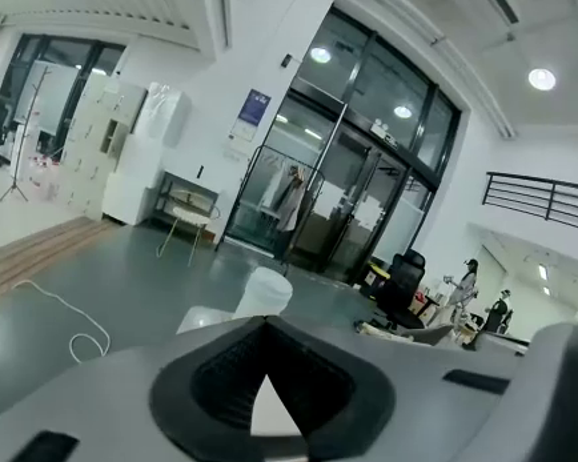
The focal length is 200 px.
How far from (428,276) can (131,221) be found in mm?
5047

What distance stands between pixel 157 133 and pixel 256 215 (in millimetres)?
1740

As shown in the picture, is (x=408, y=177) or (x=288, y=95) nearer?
(x=288, y=95)

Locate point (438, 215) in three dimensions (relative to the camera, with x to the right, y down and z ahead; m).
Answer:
(2.902, -0.274, 3.490)

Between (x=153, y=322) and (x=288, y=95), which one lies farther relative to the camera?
(x=288, y=95)

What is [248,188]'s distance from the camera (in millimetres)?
2801

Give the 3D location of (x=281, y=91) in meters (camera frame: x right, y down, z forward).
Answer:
(-0.057, -1.863, 2.336)

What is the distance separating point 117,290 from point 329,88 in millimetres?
3625

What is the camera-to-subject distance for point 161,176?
2032 millimetres

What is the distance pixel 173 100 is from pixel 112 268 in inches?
73.29

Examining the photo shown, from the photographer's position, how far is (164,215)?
2.26 meters

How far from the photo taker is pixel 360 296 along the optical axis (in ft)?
11.09

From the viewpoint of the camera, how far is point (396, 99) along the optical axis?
306.6 centimetres

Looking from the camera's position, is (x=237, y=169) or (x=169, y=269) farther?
(x=237, y=169)

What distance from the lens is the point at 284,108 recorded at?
265.6cm

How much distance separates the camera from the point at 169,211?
7.714ft

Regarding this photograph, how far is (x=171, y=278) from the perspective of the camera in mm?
1521

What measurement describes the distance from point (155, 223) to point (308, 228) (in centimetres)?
227.3

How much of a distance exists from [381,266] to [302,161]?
8.324 feet

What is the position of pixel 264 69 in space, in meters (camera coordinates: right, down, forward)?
(-0.274, -2.139, 2.196)

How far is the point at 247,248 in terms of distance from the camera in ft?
10.06

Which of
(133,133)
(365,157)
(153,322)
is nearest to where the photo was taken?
(153,322)

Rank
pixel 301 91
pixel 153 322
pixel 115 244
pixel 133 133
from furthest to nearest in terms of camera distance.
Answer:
pixel 301 91 → pixel 133 133 → pixel 115 244 → pixel 153 322
